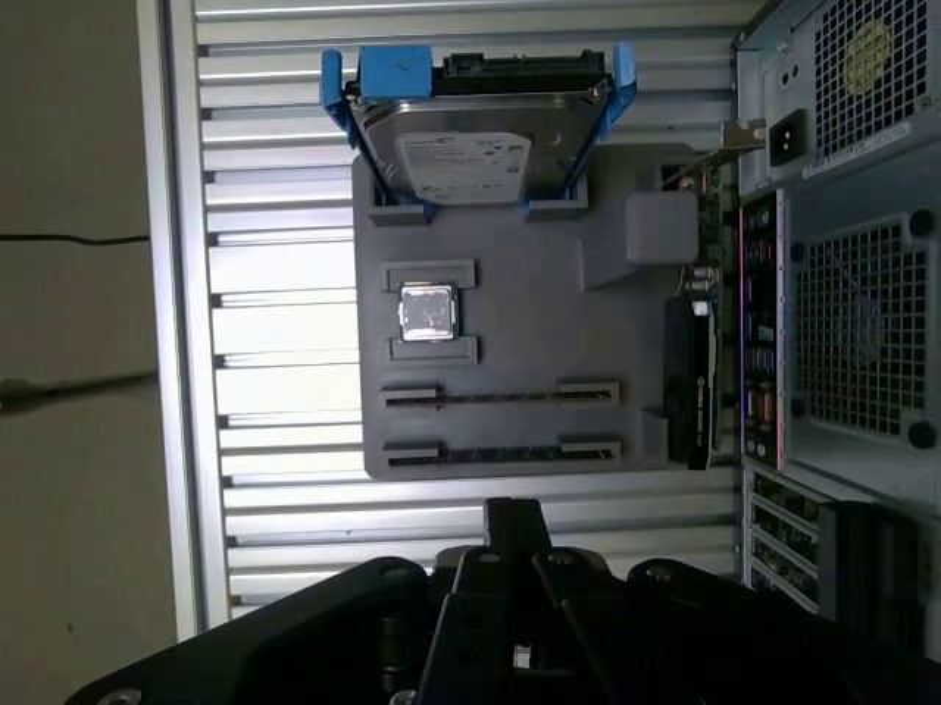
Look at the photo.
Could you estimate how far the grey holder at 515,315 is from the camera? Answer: Approx. 36.6 cm.
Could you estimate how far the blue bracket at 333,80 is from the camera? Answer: Approx. 20.8 cm.
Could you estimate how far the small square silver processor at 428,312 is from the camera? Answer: Approx. 35.5 cm.
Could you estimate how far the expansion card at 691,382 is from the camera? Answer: Approx. 30.2 cm.
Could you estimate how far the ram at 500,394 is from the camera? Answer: Approx. 36.8 cm.
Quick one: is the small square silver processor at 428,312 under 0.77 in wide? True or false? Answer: False.
